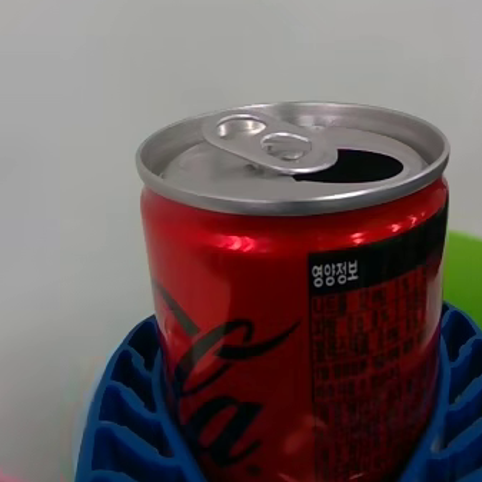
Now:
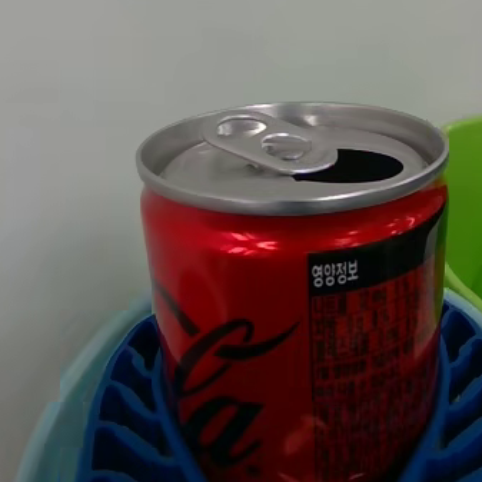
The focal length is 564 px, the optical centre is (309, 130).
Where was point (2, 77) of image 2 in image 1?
[74, 205]
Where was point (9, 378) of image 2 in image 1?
[46, 441]
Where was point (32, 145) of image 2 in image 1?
[86, 251]
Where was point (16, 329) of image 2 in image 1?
[57, 396]
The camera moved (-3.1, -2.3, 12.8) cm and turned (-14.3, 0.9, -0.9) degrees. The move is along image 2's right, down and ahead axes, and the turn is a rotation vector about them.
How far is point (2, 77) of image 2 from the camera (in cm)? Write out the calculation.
In image 1: (74, 205)
Lens distortion: small
Corrected for the turn = (74, 205) rotated by (14.3, -0.9, 0.9) degrees = (64, 60)
Shift in x = 64 − 2 = 62 px
Pixels from centre = 64 − 309 = -245 px
Depth = (focal length × move right − pixels from centre × move ahead) / shift = (564 × (-3.1) − (-245) × 12.8) / 62 = (-1748.4 − (-3136)) / 62 = 1387.6 / 62 = 22.4 cm
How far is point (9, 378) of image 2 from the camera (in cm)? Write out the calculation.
In image 1: (46, 441)
Lens distortion: small
Corrected for the turn = (46, 441) rotated by (14.3, -0.9, 0.9) degrees = (57, 274)
Shift in y = 274 − 378 = -104 px
Pixels from centre = 274 − 130 = 144 px
Depth = (focal length × move down − pixels from centre × move ahead) / shift = (564 × (-2.3) − 144 × 12.8) / (-104) = (-1297.2 − 1843.2) / (-104) = -3140.4 / (-104) = 30.2 cm
